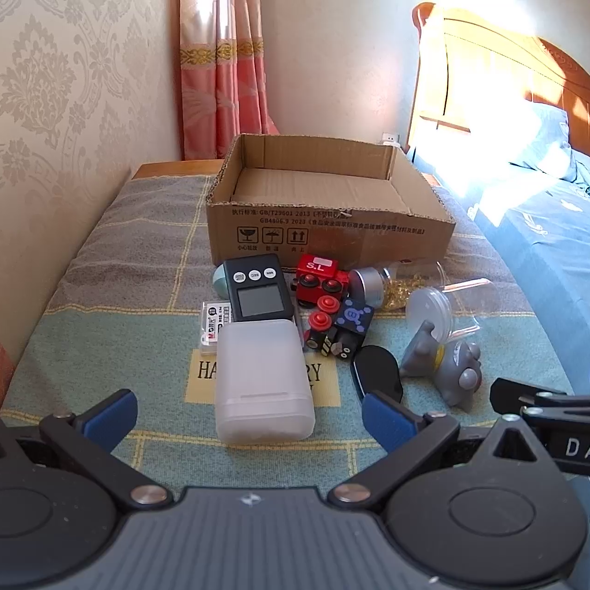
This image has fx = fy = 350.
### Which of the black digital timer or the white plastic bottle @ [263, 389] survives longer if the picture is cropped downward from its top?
the white plastic bottle

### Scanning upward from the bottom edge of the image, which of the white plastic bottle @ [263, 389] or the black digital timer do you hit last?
the black digital timer

